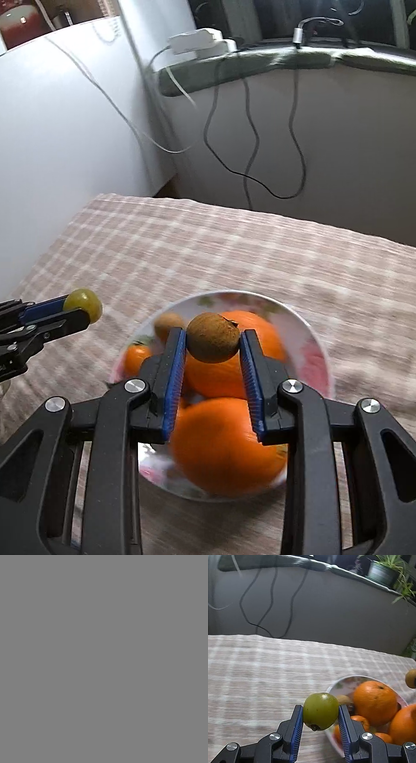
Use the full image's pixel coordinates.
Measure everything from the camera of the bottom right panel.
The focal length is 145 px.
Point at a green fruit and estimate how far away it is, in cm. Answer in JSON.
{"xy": [320, 711], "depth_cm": 11.0}
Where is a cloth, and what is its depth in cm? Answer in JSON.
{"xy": [225, 680], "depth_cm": 20.0}
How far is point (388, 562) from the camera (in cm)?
51.4
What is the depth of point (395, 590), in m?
0.589
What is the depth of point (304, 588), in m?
0.488
